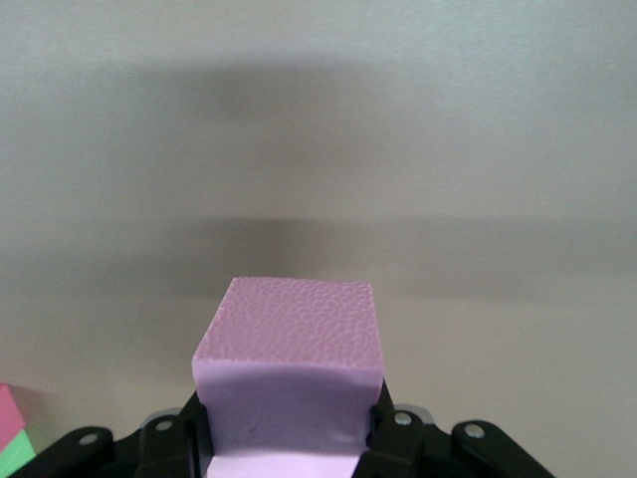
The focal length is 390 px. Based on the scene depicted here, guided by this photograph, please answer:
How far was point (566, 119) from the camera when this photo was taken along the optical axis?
23.3 centimetres

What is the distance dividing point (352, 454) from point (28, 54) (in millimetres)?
294

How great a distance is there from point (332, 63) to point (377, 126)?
1.84 inches

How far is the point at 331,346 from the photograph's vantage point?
0.127 metres

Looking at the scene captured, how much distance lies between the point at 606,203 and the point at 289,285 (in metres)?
0.226

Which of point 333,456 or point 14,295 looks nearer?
point 333,456

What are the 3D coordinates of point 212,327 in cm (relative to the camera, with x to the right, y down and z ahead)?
(-3.8, 3.0, 13.3)

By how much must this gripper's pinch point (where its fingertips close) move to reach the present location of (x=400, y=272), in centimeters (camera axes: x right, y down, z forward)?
(7.0, -3.6, 12.3)

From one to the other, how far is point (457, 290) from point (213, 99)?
218 millimetres

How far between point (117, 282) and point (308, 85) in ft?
0.709

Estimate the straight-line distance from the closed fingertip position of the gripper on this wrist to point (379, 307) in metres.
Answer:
0.148

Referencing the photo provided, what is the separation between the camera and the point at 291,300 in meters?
0.152

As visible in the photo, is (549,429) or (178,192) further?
(549,429)

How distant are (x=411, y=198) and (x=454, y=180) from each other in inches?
1.18

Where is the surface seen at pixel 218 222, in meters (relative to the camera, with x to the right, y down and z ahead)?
(-0.075, -0.013, 0.280)

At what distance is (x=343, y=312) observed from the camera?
14.6 centimetres

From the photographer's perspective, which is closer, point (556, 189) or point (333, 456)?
point (333, 456)

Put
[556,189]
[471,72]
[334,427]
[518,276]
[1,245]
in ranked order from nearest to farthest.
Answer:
[334,427] < [471,72] < [556,189] < [518,276] < [1,245]

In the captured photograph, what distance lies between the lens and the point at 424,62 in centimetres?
22.5

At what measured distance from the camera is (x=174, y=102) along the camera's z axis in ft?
0.808

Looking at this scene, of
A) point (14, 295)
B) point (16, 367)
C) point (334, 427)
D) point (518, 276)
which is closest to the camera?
point (334, 427)

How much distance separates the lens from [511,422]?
0.343m

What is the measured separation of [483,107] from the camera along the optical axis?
0.766ft

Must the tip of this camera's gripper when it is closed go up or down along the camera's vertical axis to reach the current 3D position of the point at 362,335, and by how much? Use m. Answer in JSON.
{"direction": "up", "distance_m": 0.027}

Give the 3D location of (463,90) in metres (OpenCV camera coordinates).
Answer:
(0.086, -0.091, 0.231)

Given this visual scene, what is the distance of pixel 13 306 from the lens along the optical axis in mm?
330

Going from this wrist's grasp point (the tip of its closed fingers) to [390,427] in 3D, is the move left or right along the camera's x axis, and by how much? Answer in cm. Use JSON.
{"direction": "right", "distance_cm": 3.1}
